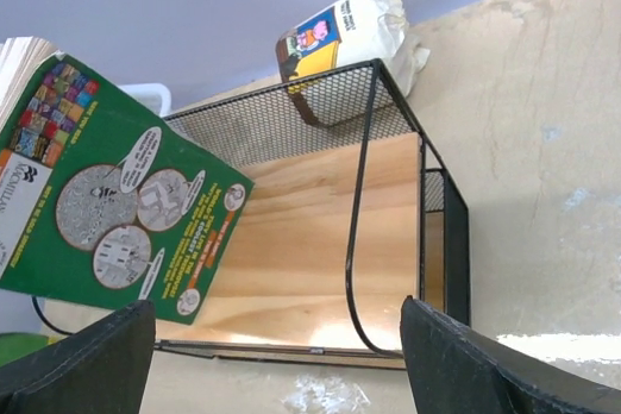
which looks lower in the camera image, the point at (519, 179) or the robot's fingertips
The robot's fingertips.
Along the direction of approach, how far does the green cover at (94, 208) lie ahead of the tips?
4.7 inches.
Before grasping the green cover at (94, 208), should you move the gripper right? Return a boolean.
false
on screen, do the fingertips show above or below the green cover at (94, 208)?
Below.
